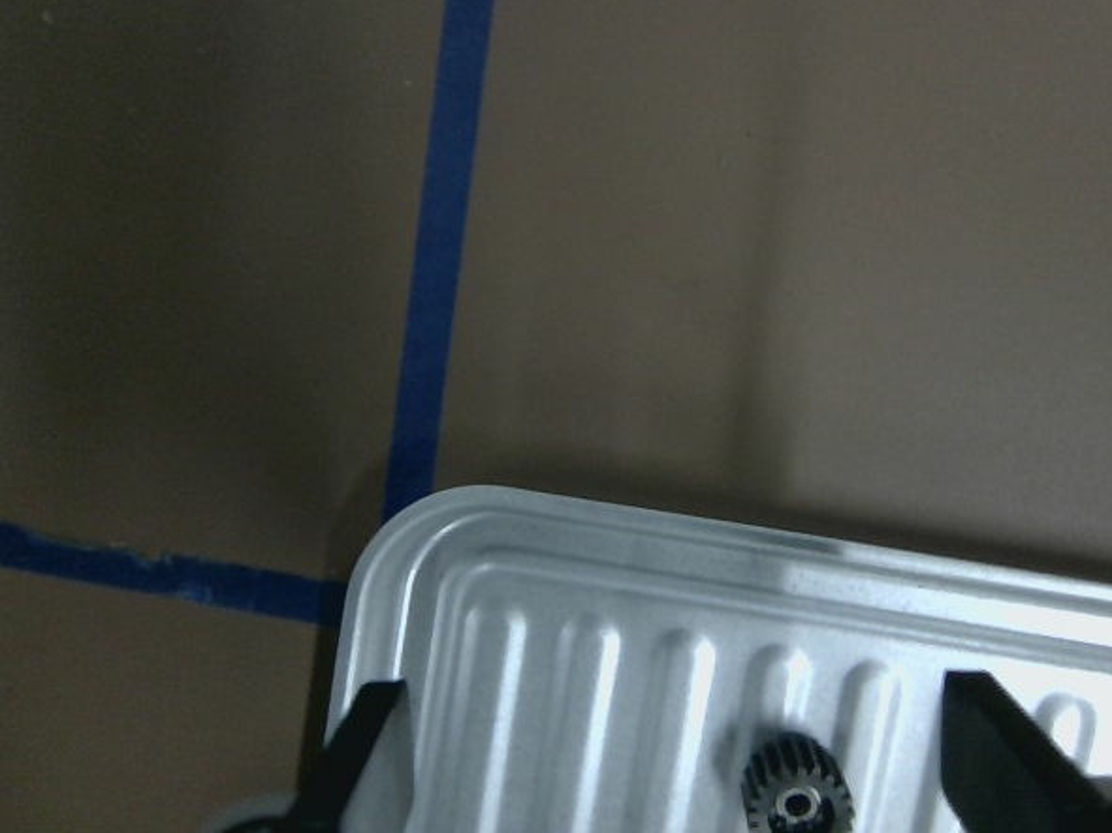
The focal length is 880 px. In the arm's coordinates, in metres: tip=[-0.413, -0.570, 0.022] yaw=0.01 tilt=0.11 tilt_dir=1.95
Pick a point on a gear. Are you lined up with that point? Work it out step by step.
Gear: pixel (796, 794)
Spot straight below the gripper: (667, 653)
Offset right in the image ≈ 0.026 m
Offset up in the image ≈ -0.027 m
Image right, in the arm's axes = (cos(yaw), sin(yaw)) = (cos(0.01), sin(0.01)) = (1.000, 0.010)
Image up, in the arm's axes = (-sin(yaw), cos(yaw)) = (-0.010, 1.000)
Move = offset right × image right + offset up × image up = 0.026 × (1.000, 0.010) + (-0.027) × (-0.010, 1.000) = (0.026, -0.027) m
Goal = tip + move = (-0.413, -0.570) + (0.026, -0.027) = (-0.387, -0.597) m
Distance to move = √(0.026² + (-0.027)²) = 0.037 m
Lined up (within 0.02 m)? 0.037 ≥ 0.02, so no
